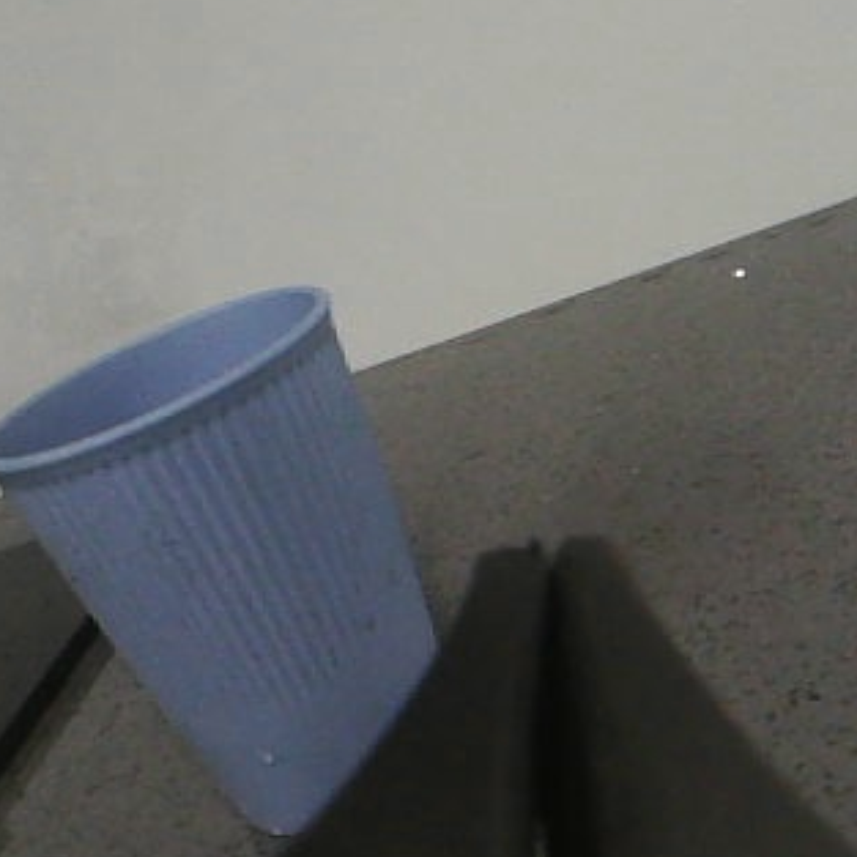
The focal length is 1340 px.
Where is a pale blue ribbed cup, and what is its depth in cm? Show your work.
Pixel: (198, 472)
Edge pixels: (119, 648), (379, 456)
Apparent size = sqrt((379 - 119)^2 + (648 - 456)^2) = 323 px
Physical size: about 6.8 cm
Depth = focal length * physical size / apparent size = 1340 * 6.8 / 323 = 28.2 cm
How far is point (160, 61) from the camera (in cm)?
60.2
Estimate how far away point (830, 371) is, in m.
0.442
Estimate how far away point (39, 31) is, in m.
0.598
